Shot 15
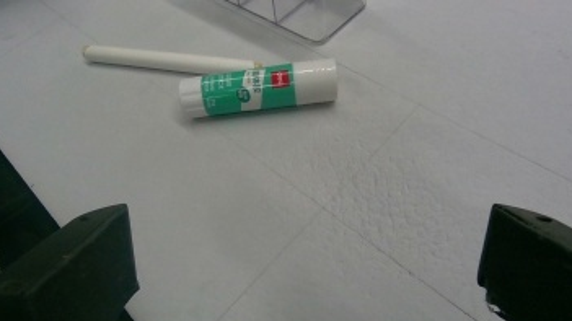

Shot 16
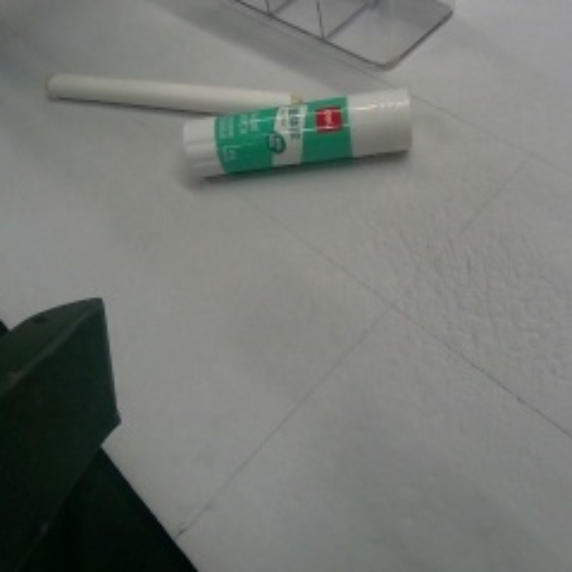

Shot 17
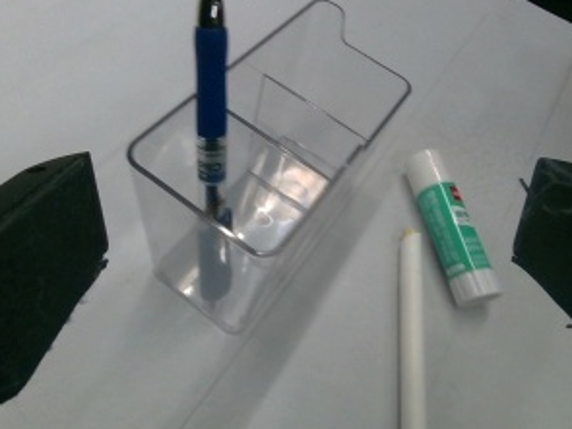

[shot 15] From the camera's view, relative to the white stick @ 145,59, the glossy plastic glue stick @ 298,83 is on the right.
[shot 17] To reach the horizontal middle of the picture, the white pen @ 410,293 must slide left.
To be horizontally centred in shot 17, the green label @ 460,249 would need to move left.
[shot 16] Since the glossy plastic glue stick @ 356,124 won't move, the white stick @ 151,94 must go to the right in the image to meet it.
